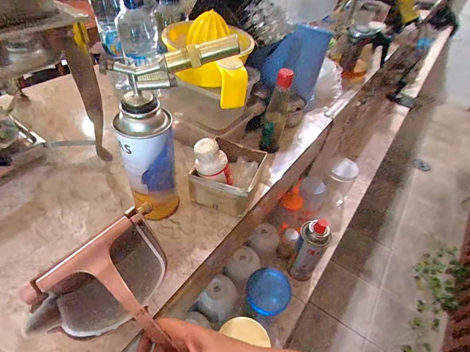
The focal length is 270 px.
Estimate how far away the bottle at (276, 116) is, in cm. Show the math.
Edges: (288, 68), (266, 152)
Real size ≈ 15.6 cm
Apparent size = √((288 − 266)² + (152 − 68)²) = 87 px
Depth = focal length × real size ÷ apparent size = 270 × 15.6 ÷ 87 = 48.4 cm
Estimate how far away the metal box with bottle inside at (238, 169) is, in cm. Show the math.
Edges: (237, 142), (214, 209)
Real size ≈ 11.3 cm
Apparent size = √((237 − 214)² + (209 − 142)²) = 71 px
Depth = focal length × real size ÷ apparent size = 270 × 11.3 ÷ 71 = 43.0 cm
